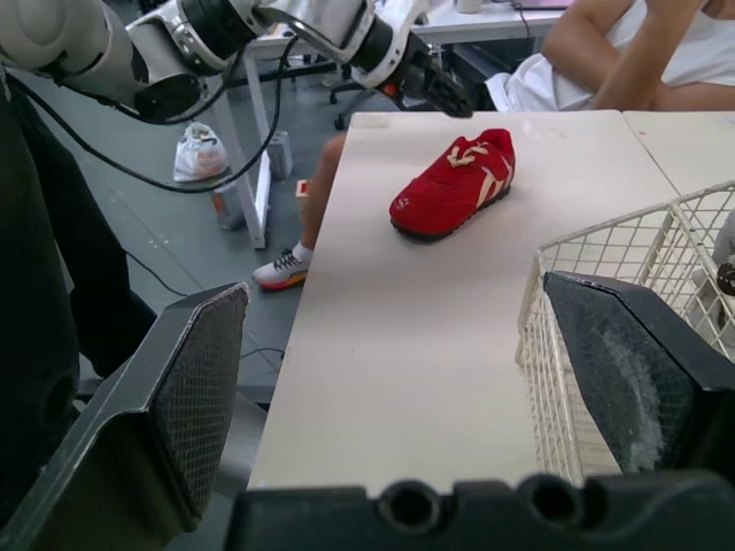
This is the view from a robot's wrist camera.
Prompt: would the basket at pixel (657,247) travel farther from the camera or closer to it on its way to the white shirt at pixel (703,57)?
Response: Farther

Prompt: Would a robot that picked up the white shirt at pixel (703,57) and carried it to the small red shoe need to move it farther from the camera or closer to the camera?
Response: Closer

Prompt: The basket at pixel (657,247) stays where it is. Does the small red shoe need to be moved left or right to reach it?
Response: Right

Prompt: Which horizontal direction does the white shirt at pixel (703,57) take toward the small red shoe in this image, right or left?
Response: Left

Prompt: The white shirt at pixel (703,57) doesn't move. Which direction in the frame, up or down, does the basket at pixel (657,247) have to travel to reach it?
Response: Up

Prompt: In the image, is the small red shoe up or down from the white shirt at pixel (703,57)?
Response: Down

